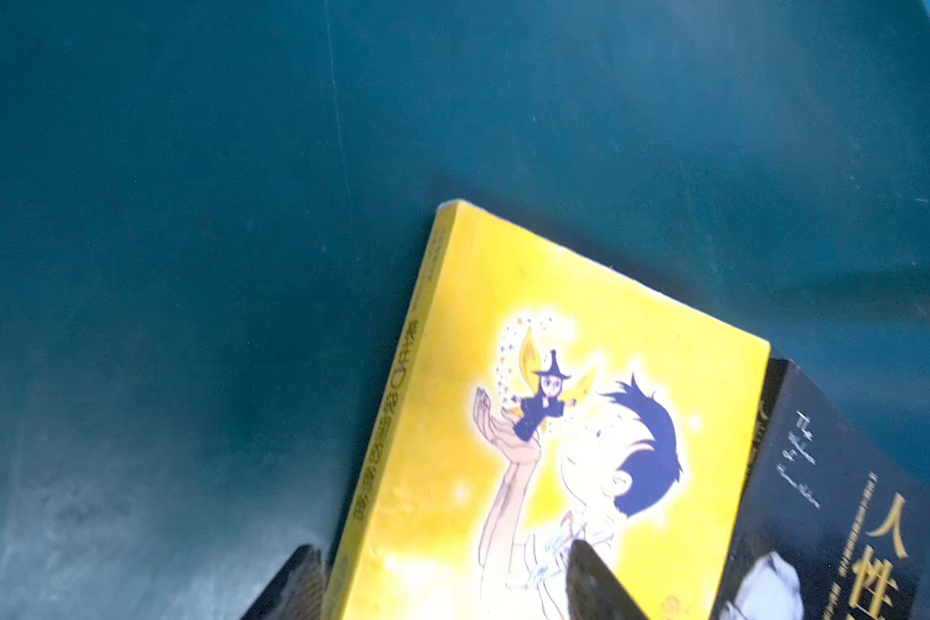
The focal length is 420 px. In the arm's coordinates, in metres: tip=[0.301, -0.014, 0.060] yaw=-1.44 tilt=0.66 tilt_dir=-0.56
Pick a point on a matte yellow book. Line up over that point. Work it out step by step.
Matte yellow book: at (567, 423)
Where the gripper would land: (395, 472)
Gap right in the image ~ 0.062 m
Gap up in the image ~ 0.007 m
Image right, in the arm's axes = (cos(yaw), sin(yaw)) = (cos(-1.44), sin(-1.44)) = (0.130, -0.991)
Image up, in the arm's axes = (-sin(yaw), cos(yaw)) = (0.991, 0.130)
Move = gap right * image right + gap up * image up = 0.062 * (0.130, -0.991) + 0.007 * (0.991, 0.130) = (0.015, -0.061) m
Goal = tip + move = (0.301, -0.014) + (0.015, -0.061) = (0.316, -0.075) m
Distance to move = sqrt(0.015**2 + (-0.061)**2) = 0.063 m
Lined up already (within 0.02 m)? 0.063 >= 0.02, so no
